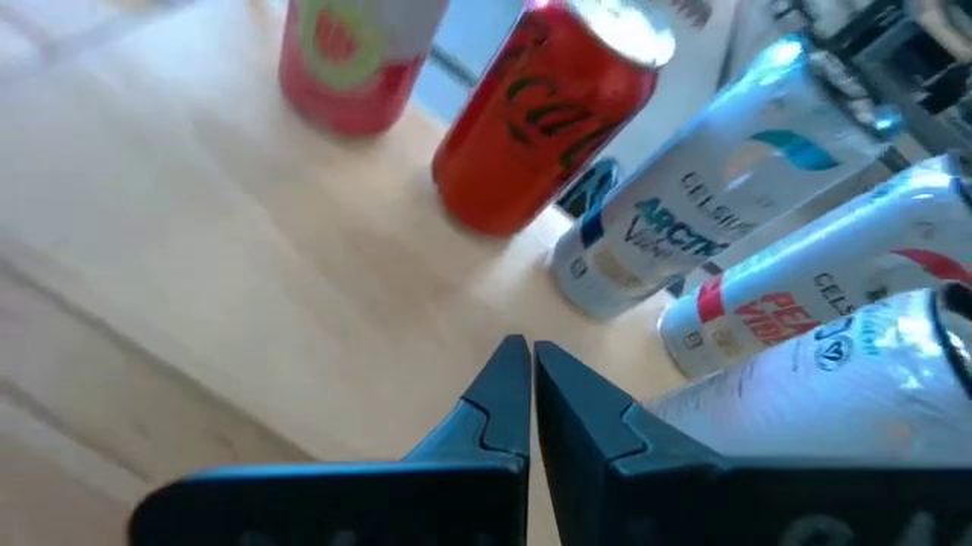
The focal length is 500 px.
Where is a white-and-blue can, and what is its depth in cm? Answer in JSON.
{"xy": [798, 126], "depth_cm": 16.9}
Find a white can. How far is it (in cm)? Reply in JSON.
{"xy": [886, 247], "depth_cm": 19.8}
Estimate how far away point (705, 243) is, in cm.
21.4
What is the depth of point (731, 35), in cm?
339.9
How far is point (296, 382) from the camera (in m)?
0.20
